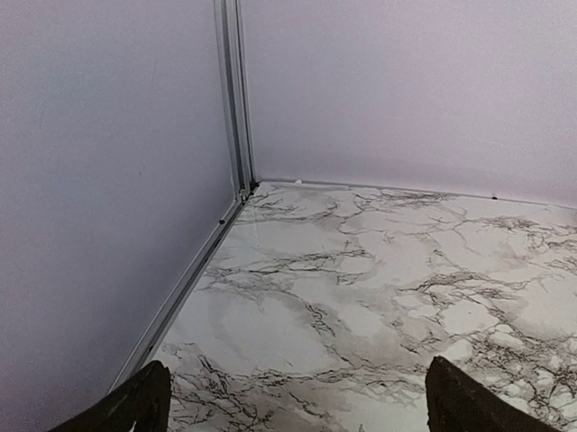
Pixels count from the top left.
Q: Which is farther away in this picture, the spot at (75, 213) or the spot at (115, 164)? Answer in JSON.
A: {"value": "spot at (115, 164)"}
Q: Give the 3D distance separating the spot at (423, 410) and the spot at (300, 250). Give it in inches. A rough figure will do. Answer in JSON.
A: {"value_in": 8}
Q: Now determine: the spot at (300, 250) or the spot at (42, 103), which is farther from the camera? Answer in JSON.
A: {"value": "spot at (300, 250)"}
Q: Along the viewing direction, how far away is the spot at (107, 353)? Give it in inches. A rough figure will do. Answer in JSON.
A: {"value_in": 9}
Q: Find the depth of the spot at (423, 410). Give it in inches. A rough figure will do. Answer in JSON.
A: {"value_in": 7}
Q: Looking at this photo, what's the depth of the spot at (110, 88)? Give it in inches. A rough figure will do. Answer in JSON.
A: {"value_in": 9}
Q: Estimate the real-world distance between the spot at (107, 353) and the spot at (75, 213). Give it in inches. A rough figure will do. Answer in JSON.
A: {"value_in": 5}
